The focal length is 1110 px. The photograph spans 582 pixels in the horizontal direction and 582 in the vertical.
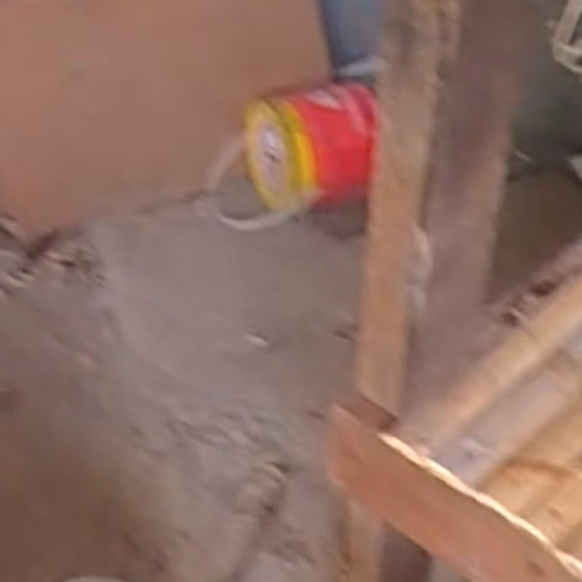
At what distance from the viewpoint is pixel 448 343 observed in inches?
23.46

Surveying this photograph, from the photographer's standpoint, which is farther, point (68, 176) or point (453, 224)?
point (68, 176)

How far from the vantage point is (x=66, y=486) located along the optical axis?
111.6 cm

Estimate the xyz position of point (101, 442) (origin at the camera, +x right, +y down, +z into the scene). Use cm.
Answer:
(-19.9, 15.9, 115.6)

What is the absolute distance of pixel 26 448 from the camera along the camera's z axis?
1.163 metres

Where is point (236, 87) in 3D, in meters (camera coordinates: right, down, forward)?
(-0.072, -0.265, 1.455)

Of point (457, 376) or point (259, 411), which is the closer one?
point (457, 376)

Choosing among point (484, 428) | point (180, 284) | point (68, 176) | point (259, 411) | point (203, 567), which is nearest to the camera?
point (484, 428)

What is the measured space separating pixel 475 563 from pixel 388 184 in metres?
0.202

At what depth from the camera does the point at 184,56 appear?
1447 millimetres

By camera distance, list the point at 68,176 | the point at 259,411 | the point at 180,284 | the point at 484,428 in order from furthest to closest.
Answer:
the point at 68,176
the point at 180,284
the point at 259,411
the point at 484,428

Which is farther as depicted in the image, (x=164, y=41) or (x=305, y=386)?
(x=164, y=41)

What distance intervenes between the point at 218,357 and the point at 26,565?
324 mm

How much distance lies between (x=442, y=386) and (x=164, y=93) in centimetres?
92.3

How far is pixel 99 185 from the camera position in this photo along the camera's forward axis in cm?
148.2

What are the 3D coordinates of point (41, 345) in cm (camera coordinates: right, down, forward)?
(-28.8, 6.3, 127.1)

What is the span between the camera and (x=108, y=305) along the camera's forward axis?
52.21 inches

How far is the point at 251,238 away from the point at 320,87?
0.691 feet

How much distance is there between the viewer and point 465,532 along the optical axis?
1.865 feet

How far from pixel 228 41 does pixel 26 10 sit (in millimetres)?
262

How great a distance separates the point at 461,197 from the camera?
1.726 feet

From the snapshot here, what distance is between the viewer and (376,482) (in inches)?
23.81

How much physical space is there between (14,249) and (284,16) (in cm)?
46.6
